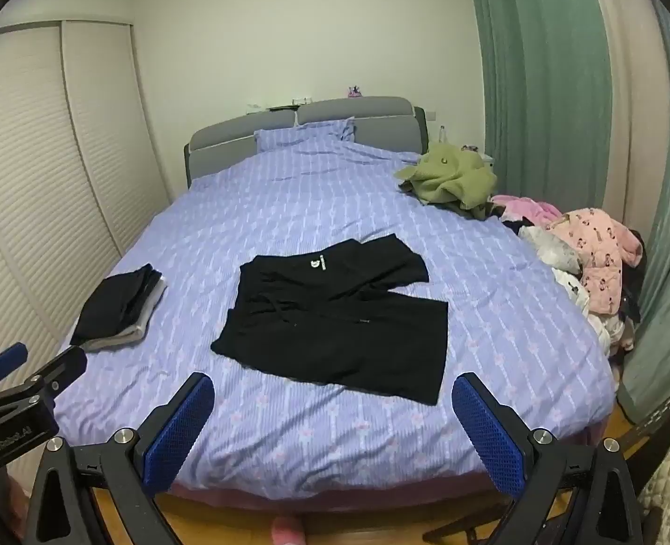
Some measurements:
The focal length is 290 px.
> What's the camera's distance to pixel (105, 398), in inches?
Estimated at 20.6 inches.
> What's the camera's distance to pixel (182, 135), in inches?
Estimated at 82.9 inches.
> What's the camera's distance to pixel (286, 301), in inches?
Estimated at 27.7 inches.
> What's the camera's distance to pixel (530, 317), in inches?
Estimated at 23.1 inches.
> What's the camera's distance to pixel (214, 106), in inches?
Estimated at 78.2 inches.
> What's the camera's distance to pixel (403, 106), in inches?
Estimated at 74.5 inches.
